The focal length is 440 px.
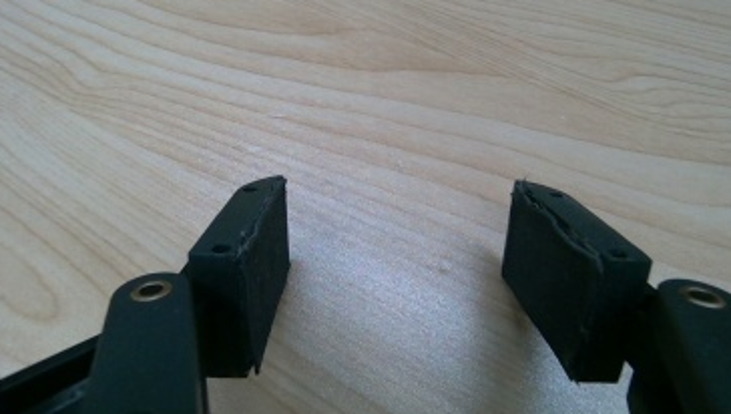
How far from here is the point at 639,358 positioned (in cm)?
6.7

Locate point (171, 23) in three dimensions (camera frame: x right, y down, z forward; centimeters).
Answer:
(-7.4, -7.0, 16.4)

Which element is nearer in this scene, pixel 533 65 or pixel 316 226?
pixel 316 226

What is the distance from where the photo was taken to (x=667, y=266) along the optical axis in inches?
4.32

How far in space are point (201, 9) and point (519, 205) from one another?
147 mm

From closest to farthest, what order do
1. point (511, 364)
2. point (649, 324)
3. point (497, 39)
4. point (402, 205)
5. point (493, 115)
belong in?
point (649, 324), point (511, 364), point (402, 205), point (493, 115), point (497, 39)

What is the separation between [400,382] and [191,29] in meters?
0.144

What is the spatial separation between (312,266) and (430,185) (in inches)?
1.58

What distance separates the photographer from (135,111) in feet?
0.449

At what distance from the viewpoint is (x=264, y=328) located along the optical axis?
73 millimetres

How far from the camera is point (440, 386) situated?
9.3 centimetres

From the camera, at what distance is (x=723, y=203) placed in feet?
0.396

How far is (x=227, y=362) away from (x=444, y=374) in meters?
0.047

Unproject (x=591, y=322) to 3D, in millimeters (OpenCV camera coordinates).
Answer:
(35, 18, 68)

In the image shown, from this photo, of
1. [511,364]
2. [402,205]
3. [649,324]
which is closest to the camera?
[649,324]

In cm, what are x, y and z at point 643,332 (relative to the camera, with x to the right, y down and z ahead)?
(4.2, 1.9, 6.6)

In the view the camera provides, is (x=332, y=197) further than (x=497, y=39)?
No

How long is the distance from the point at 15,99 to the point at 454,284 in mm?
149

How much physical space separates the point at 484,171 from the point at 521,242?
0.042m

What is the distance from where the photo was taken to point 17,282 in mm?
104

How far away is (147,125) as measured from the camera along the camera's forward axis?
0.437 feet

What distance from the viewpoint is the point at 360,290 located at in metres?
0.104

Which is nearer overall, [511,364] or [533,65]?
[511,364]
